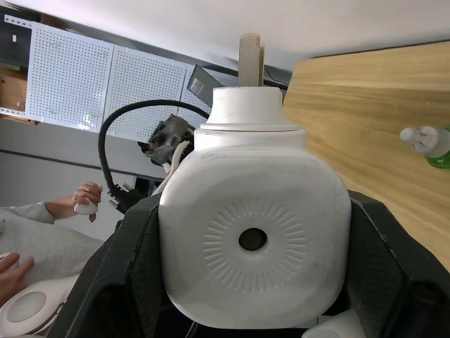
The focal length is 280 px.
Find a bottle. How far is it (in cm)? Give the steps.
Location: (254, 213)
Endpoints: (159, 207), (350, 207)
Size in pixels = 350 − 159 = 191 px
Real size ≈ 5.4 cm
Distance = focal length × real size ÷ size in pixels = 280 × 5.4 ÷ 191 = 7.9 cm
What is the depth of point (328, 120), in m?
0.53
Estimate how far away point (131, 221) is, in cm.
7.4
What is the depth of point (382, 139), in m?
0.40
